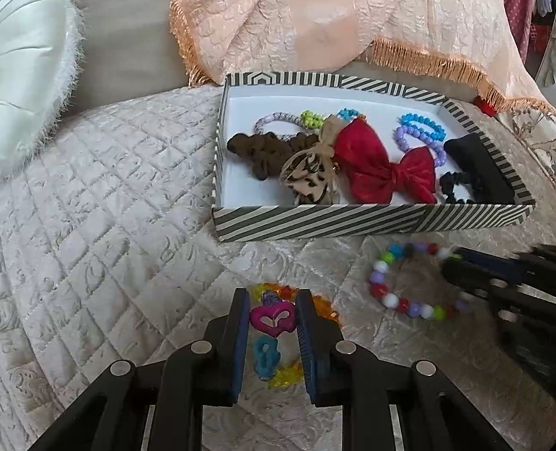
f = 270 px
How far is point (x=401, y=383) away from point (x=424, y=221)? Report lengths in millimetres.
151
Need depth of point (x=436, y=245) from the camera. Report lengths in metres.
0.187
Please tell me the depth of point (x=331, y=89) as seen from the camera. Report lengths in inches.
12.5
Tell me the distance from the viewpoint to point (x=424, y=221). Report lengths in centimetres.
18.4
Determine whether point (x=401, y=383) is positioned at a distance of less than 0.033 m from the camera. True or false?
false
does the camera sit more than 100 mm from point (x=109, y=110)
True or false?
true
